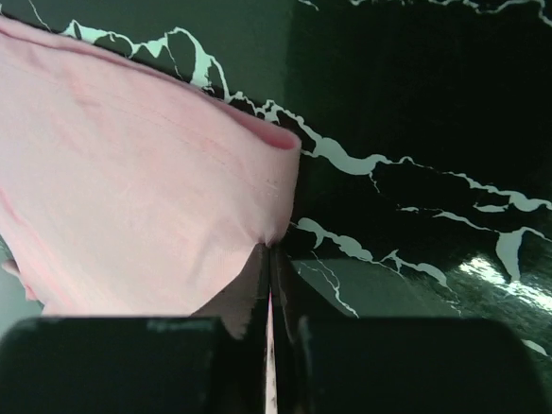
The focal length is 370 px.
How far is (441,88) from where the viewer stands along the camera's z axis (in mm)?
81

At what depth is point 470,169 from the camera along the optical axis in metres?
0.087

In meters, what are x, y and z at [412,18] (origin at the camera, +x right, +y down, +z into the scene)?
(0.028, -0.039, 0.076)

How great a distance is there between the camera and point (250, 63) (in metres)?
0.107

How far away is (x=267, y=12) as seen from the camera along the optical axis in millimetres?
95

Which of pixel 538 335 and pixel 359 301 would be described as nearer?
pixel 538 335

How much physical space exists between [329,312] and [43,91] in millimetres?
192

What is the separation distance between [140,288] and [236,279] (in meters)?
0.197

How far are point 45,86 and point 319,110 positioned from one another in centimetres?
15.8

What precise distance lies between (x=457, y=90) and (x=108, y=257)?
271 mm

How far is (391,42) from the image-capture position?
0.266ft

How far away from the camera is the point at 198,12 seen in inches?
4.25

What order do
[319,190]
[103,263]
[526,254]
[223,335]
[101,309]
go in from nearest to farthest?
[223,335], [526,254], [319,190], [103,263], [101,309]

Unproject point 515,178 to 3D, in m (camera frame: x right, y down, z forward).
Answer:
(0.053, -0.006, 0.082)

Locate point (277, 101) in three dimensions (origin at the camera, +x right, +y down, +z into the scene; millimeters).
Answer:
(0, -31, 109)

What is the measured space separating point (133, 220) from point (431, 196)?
0.561 ft

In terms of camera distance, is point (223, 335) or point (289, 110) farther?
point (289, 110)

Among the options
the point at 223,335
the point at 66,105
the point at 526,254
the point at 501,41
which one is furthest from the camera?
the point at 66,105

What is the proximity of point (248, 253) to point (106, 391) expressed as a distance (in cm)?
12.9

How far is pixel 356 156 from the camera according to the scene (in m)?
0.103

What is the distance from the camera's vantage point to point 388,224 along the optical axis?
11.0 centimetres

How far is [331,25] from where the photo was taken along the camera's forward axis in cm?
8.7

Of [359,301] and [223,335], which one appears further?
[359,301]
